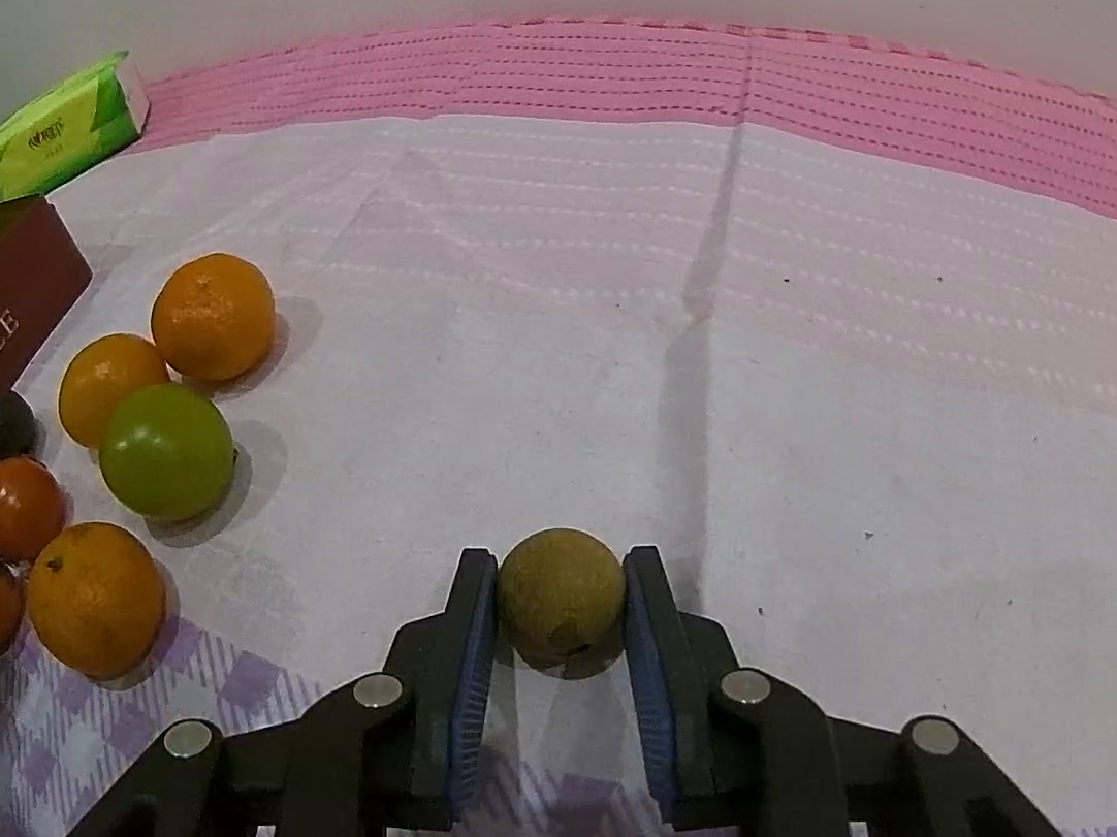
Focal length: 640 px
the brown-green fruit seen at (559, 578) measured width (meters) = 0.022
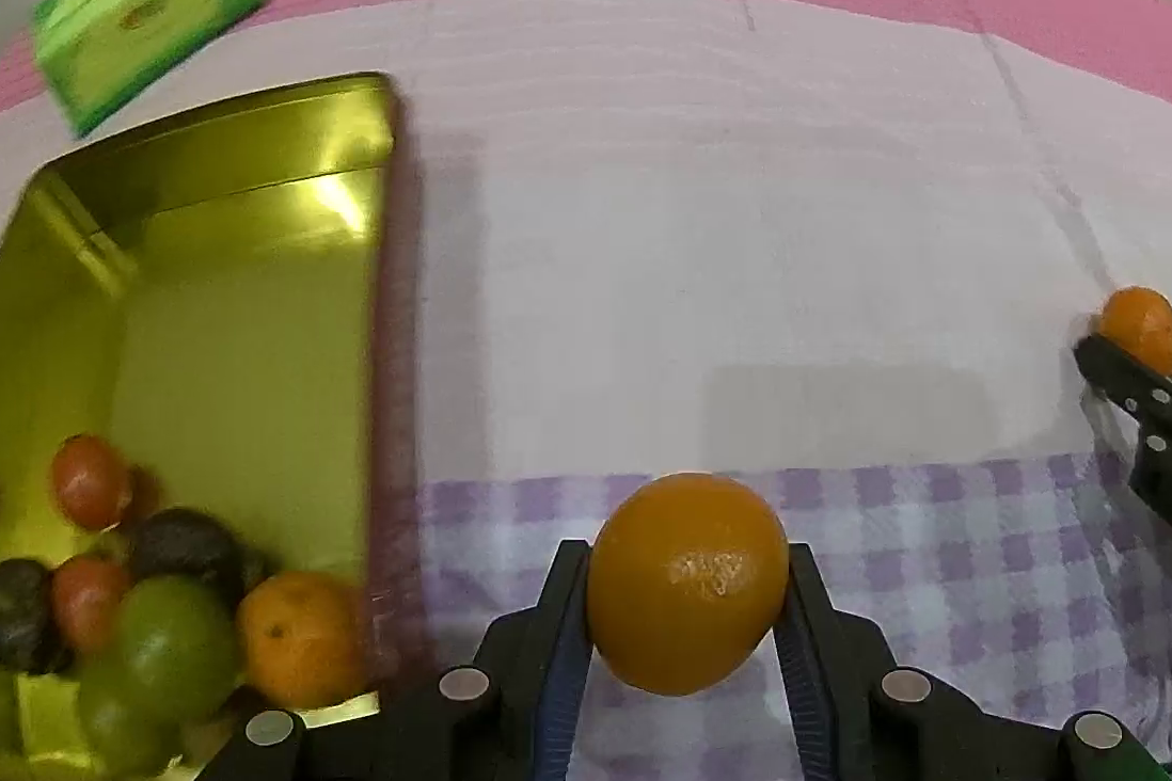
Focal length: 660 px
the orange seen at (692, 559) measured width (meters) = 0.032
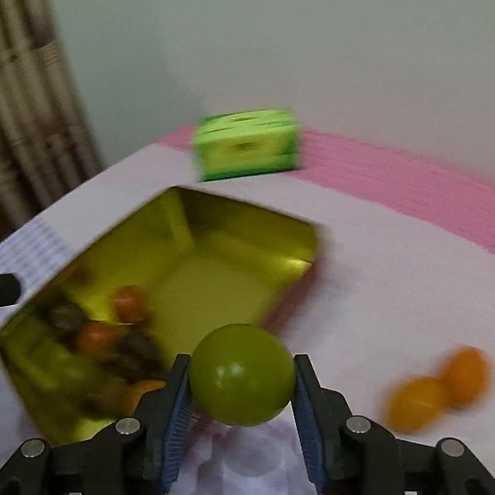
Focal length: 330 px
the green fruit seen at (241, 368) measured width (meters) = 0.034
